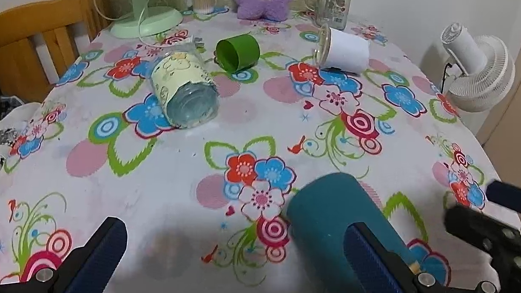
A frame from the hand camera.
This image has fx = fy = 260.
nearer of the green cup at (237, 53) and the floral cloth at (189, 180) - The floral cloth
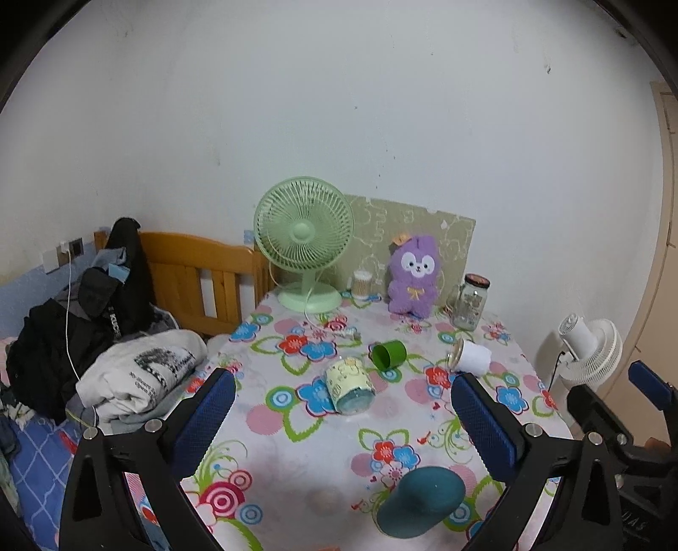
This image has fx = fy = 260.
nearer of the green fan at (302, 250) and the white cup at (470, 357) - The white cup
